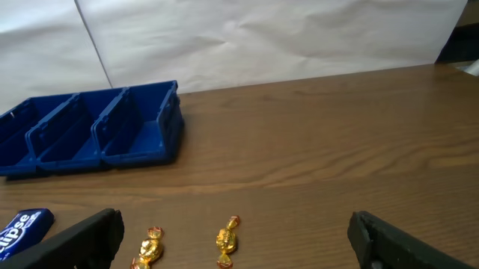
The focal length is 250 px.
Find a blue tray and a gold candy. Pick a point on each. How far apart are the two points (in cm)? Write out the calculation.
Blue tray: pixel (73, 131), depth: about 43.7 cm
Gold candy: pixel (152, 246), depth: about 25.9 cm
Gap across the image: about 24.0 cm
Depth gap = 43.7 - 25.9 = 17.8 cm
Total distance = sqrt(gap across the image^2 + depth gap^2) = sqrt(24.0^2 + 17.8^2) = 29.9 cm
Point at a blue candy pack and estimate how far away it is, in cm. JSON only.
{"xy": [22, 235], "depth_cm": 27.2}
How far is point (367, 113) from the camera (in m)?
0.445
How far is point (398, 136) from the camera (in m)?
0.383
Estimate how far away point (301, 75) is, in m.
0.578
